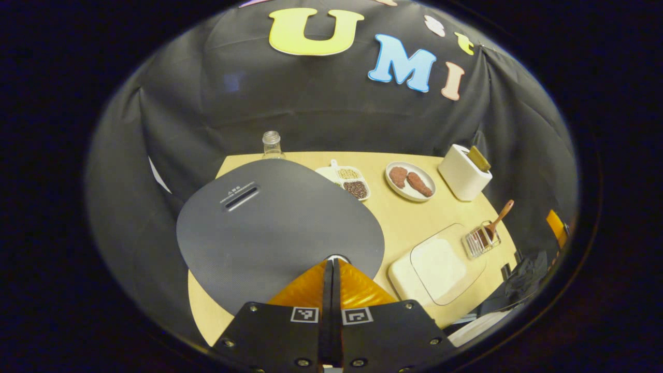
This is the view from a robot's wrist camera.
Input: How far back from the lens is point (361, 117), in cm?
Output: 63.7 centimeters
Input: Looking at this photo, what's the depth of point (256, 79), in cm?
Output: 40.2 centimeters
Input: Point (432, 243) closer than point (241, 116)?
Output: yes
Input: Say the depth of point (240, 134). Use cm.
Output: 54.7 centimeters
Input: Find the depth of point (258, 92). Use cm.
Output: 44.4 centimeters
